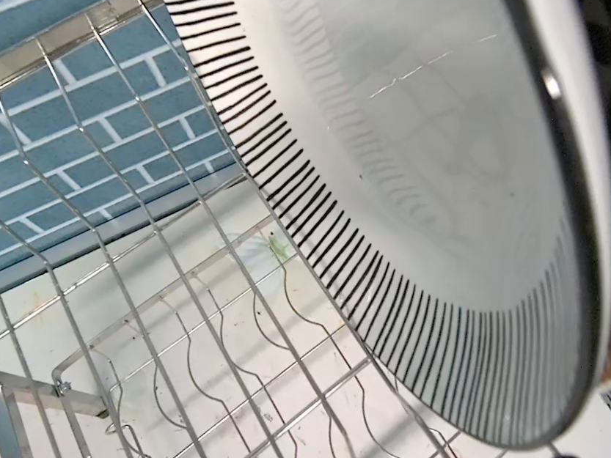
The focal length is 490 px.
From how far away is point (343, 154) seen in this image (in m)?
0.203

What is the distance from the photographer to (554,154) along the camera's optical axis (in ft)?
0.183

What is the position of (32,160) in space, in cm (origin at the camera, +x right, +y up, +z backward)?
(-25.0, 6.0, -46.9)

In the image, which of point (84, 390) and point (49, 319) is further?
point (49, 319)

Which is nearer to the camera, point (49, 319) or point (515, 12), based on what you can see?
point (515, 12)

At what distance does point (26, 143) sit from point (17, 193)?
0.233 feet

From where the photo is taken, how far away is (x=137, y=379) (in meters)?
0.499

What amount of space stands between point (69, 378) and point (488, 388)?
1.544 feet

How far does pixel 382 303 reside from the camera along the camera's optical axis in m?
0.195

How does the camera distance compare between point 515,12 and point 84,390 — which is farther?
point 84,390

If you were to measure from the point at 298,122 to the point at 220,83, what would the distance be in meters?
0.036

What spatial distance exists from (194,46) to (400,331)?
0.132m

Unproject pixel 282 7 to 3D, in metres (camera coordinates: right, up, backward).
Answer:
(-0.008, 0.077, -0.181)

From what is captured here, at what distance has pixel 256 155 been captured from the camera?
21.7 cm

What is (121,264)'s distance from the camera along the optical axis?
1.798 feet

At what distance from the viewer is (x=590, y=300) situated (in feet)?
0.212

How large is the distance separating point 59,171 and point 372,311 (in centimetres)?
40.7

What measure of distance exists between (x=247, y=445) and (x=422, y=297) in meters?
0.336

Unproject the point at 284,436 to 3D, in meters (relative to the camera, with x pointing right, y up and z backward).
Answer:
(-0.017, -0.174, -0.462)

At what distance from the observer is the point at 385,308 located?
0.193 metres

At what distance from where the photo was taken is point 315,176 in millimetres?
214

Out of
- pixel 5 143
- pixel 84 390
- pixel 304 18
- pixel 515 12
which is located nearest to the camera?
pixel 515 12

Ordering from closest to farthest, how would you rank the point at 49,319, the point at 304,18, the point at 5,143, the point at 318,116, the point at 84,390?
the point at 304,18, the point at 318,116, the point at 5,143, the point at 84,390, the point at 49,319
